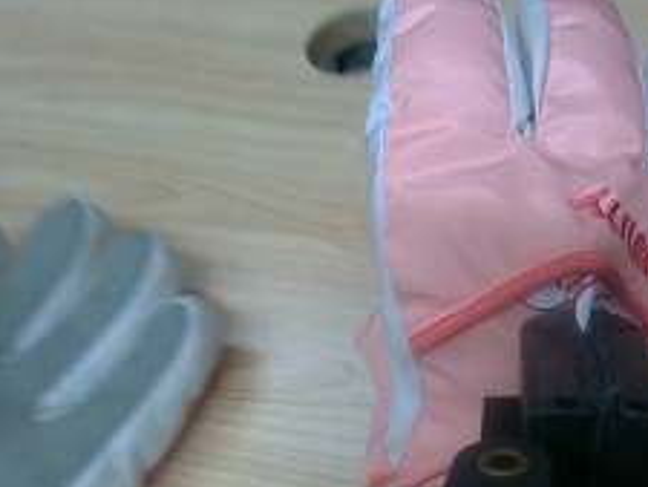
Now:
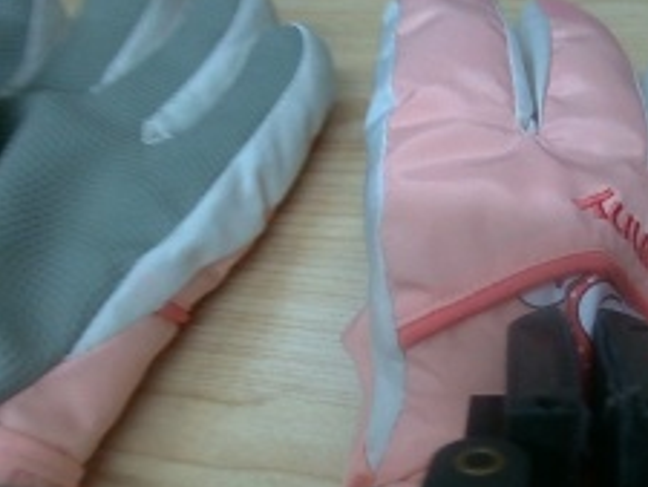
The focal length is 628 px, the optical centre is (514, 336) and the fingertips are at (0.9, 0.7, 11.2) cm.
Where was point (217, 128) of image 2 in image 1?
[102, 406]
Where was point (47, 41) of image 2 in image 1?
out of view
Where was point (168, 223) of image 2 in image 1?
out of view
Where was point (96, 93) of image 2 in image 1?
[5, 365]
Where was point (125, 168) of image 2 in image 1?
[15, 448]
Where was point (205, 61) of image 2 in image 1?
[105, 332]
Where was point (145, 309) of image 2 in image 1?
out of view
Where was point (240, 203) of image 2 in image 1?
[114, 477]
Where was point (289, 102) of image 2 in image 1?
[167, 380]
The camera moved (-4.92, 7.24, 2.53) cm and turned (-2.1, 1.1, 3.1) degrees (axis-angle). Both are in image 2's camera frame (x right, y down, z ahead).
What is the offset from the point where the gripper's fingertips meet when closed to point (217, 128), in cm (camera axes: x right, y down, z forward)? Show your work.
In image 1: (102, 406)
Lens distortion: small
With the camera's turn undone = (102, 406) rotated by (2.1, -1.1, -3.1) degrees = (90, 406)
Disparity in y = 406 - 128 = 278 px
Pixels from centre = 406 - 336 = 70 px
Depth = (focal length * move down - pixels from centre * move ahead) / disparity = (628 * 7.24 - 70 * 2.53) / 278 = (4546.72 - 177.1) / 278 = 4369.62 / 278 = 15.7 cm
Right of the camera = (x - centre x) * depth / focal length = (217 - 514) * 15.7 / 628 = -7.4 cm
Down from the camera = (y - centre y) * depth / focal length = (128 - 336) * 15.7 / 628 = -5.2 cm
Offset = (right, down, depth) - fingertips = (-7.4, -5.2, 15.7) - (0.9, 0.7, 11.2) = (-8.3, -5.9, 4.5) cm
Between the fingers? no
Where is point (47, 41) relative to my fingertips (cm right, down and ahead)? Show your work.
In image 1: out of view, so can't triangulate
Depth ~ 17.8 cm
Right of the camera ~ -13.4 cm
Down from the camera ~ -8.4 cm
Offset = (right, down, depth) - fingertips = (-13.4, -8.4, 17.8) - (0.9, 0.7, 11.2) = (-14.3, -9.1, 6.6) cm
Between the fingers? no
